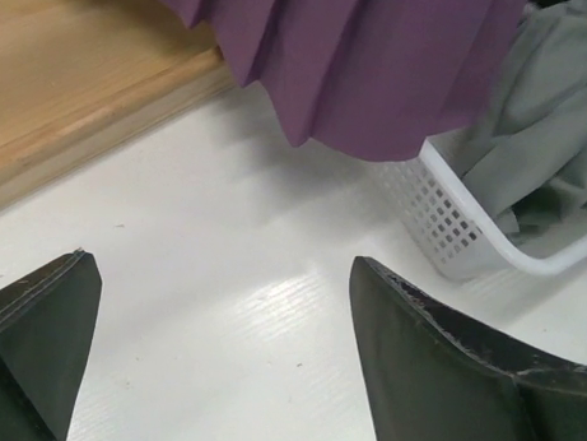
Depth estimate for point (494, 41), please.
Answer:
Looks like 14.3 in.
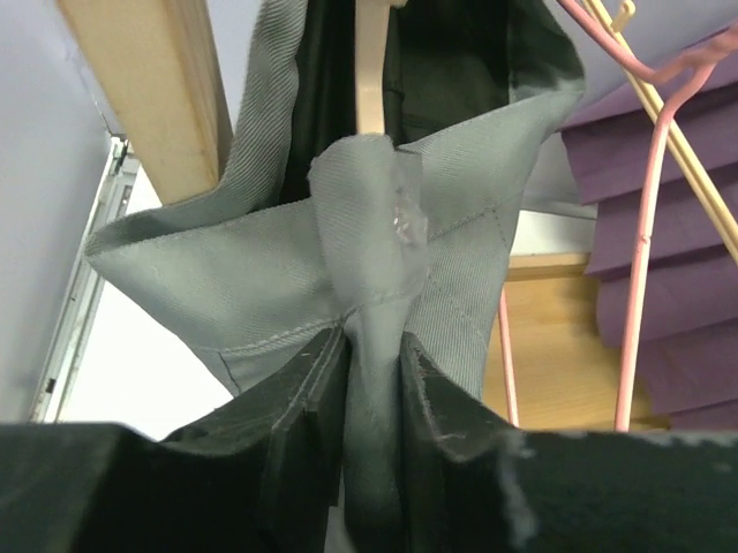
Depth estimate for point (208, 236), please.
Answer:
Looks like 5.4 in.
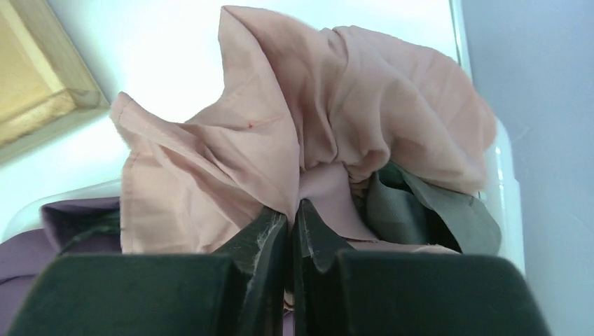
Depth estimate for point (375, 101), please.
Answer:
Looks like 5.9 in.
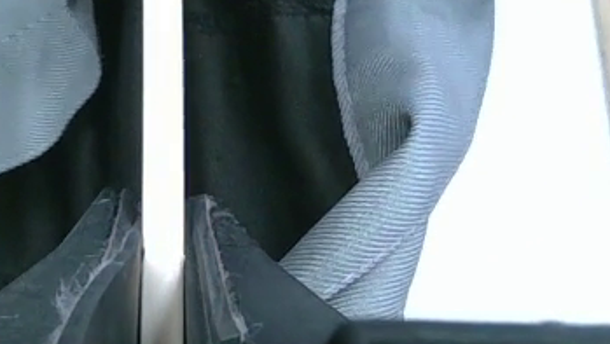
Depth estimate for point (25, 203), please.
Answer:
Looks like 7.0 in.
